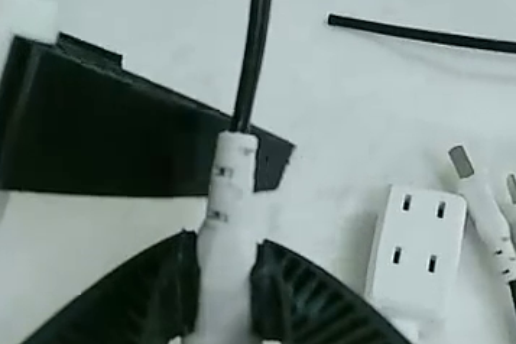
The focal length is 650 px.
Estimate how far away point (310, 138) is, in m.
0.280
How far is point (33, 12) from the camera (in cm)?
11.3
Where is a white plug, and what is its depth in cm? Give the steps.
Location: (421, 221)
Edges: (372, 254), (455, 271)
Size in the image = √((455 - 372)² + (271 - 254)²) = 85 px
True size ≈ 2.8 cm
Distance = focal length · true size / size in the image = 650 · 2.8 / 85 = 21.4 cm
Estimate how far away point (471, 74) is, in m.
0.296
